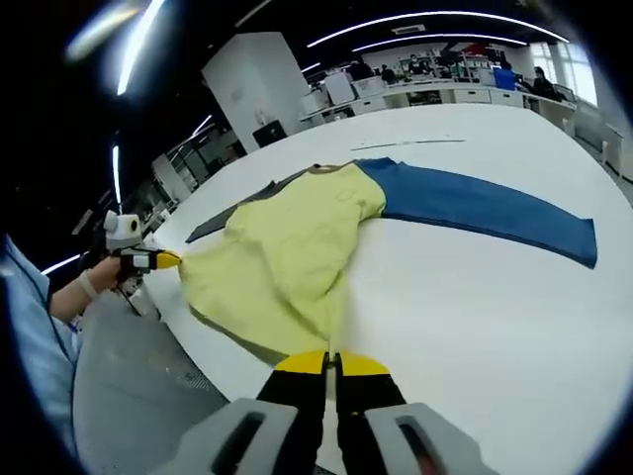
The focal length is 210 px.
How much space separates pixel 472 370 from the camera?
0.344 feet

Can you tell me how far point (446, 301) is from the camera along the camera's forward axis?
15.2cm

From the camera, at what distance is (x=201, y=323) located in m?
0.25

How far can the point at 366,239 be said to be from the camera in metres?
0.24

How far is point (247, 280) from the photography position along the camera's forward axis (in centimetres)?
23.8

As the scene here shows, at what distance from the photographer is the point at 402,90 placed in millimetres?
1711

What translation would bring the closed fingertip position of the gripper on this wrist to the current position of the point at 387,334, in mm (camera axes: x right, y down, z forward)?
(37, 11, 27)

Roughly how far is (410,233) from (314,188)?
0.20 meters

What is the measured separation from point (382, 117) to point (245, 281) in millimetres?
855

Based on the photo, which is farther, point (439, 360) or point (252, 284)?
point (252, 284)

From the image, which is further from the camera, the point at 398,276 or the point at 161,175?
the point at 161,175

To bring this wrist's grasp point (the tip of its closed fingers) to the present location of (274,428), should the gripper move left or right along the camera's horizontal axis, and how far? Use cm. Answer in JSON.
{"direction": "left", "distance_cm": 2.7}

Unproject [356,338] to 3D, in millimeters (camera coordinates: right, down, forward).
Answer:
(24, 71, 162)

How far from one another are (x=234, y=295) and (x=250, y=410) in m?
0.20

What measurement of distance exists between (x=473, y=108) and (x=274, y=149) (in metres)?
1.00

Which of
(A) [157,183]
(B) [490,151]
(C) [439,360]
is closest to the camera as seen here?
(C) [439,360]

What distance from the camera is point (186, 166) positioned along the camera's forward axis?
4.47 metres

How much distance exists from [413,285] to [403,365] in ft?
0.24

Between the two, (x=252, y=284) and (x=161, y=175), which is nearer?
(x=252, y=284)

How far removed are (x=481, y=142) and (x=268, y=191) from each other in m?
0.53

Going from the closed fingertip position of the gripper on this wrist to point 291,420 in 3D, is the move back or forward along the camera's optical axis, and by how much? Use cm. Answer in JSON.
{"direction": "back", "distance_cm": 7.9}

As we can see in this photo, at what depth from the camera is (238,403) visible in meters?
0.05

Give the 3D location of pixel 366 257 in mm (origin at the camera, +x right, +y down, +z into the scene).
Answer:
(42, 5, 223)

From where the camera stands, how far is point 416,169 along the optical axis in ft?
1.01

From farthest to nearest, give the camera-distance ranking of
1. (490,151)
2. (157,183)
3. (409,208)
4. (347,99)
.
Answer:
(157,183)
(347,99)
(490,151)
(409,208)

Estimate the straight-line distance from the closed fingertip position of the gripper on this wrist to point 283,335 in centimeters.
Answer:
6.5

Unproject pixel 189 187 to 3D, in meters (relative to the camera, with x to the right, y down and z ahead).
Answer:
(-3.892, -1.854, 4.727)
